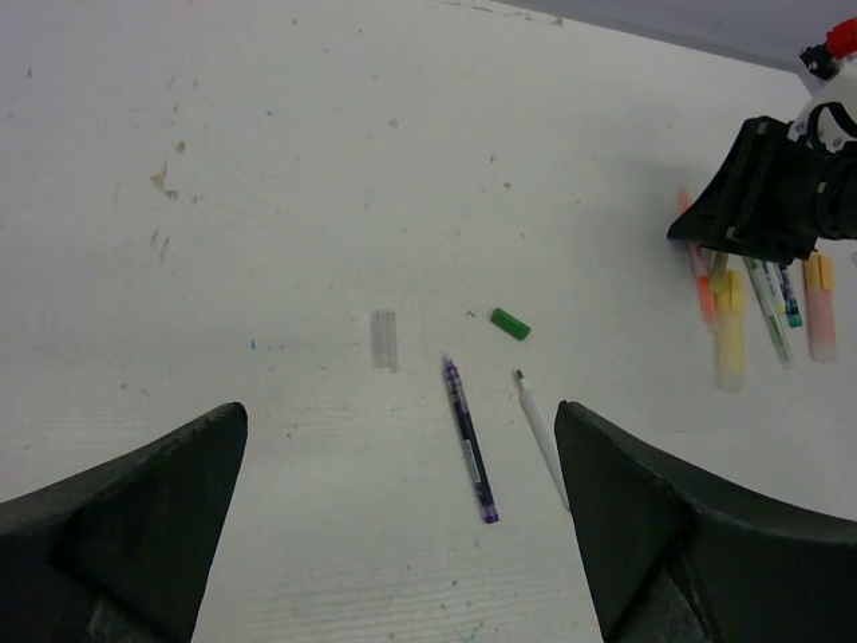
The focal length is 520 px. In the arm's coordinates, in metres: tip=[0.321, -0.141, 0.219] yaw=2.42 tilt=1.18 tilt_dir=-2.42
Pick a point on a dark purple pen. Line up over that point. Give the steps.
Dark purple pen: pixel (450, 374)
Where the gripper would land: (323, 460)
Offset right in the image: about 0.085 m
Offset up in the image: about 0.061 m
Image right, in the arm's axes = (cos(yaw), sin(yaw)) = (cos(2.42), sin(2.42)) = (-0.751, 0.661)
Image up, in the arm's axes = (-sin(yaw), cos(yaw)) = (-0.661, -0.751)
Move = offset right * image right + offset up * image up = 0.085 * (-0.751, 0.661) + 0.061 * (-0.661, -0.751) = (-0.104, 0.010) m
Goal = tip + move = (0.321, -0.141) + (-0.104, 0.010) = (0.217, -0.131) m
Length of the move = sqrt((-0.104)^2 + 0.010^2) = 0.104 m
Already lined up (within 0.02 m)? 0.104 >= 0.02, so no
